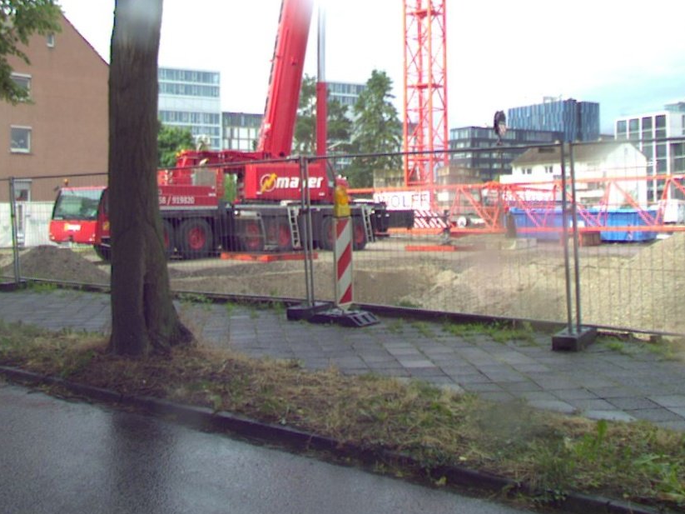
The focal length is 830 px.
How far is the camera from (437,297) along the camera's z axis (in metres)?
24.9

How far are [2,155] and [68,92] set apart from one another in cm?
550

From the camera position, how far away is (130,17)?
700 cm

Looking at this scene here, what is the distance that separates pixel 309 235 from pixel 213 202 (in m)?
1.72

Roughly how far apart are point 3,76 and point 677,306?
15424 millimetres

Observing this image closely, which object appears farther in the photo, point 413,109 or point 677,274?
point 413,109

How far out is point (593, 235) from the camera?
38531mm

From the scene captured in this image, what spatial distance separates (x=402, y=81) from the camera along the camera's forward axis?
171ft

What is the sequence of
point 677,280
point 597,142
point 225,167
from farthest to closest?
point 677,280 → point 225,167 → point 597,142

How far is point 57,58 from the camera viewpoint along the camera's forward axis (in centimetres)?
4453

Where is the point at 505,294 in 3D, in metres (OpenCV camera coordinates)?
(4.64, 1.02, 24.47)

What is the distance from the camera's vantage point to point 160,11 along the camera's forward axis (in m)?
7.18

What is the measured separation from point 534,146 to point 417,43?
46.3 metres

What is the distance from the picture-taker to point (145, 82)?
280 inches

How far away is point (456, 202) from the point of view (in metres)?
42.2

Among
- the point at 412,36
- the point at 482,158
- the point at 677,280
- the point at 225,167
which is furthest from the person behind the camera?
the point at 412,36

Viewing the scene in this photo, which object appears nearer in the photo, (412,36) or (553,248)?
(553,248)

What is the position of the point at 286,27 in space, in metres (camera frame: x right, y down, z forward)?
(-2.31, -9.19, 33.58)

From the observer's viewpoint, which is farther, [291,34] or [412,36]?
[412,36]

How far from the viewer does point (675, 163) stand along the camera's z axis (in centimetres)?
774

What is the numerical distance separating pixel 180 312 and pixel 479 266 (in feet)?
72.7

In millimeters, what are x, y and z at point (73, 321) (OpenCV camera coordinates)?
(-3629, 838, 11047)

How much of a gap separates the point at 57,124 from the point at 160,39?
133 feet
